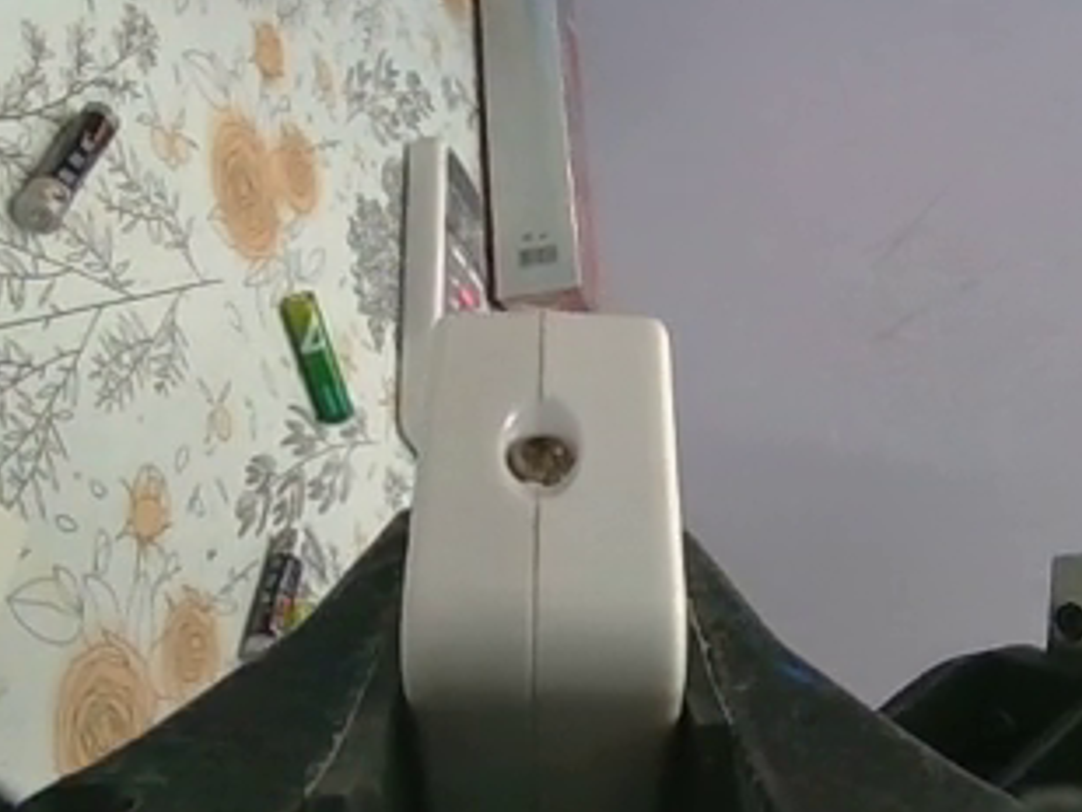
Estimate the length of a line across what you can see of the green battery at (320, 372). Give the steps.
Physical span ~ 4.5 cm
Edge pixels: (294, 296), (339, 425)
Span in pixels = sqrt((339 - 294)**2 + (425 - 296)**2) = 137 px
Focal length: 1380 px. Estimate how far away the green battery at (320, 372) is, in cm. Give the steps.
Distance from the camera = focal length * physical span / span in pixels = 1380 * 4.5 / 137 = 45.3 cm
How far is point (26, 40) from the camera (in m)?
0.31
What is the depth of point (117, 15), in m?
0.35
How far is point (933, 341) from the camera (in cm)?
77.9
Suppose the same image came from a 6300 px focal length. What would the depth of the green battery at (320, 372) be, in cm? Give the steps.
Distance from the camera = focal length * physical span / span in pixels = 6300 * 4.5 / 137 = 206.9 cm
